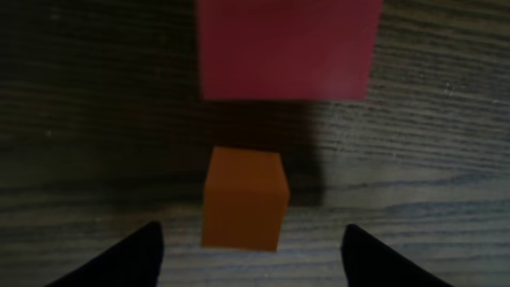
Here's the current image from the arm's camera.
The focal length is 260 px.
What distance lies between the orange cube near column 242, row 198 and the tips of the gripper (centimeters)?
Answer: Roughly 2.7 cm.
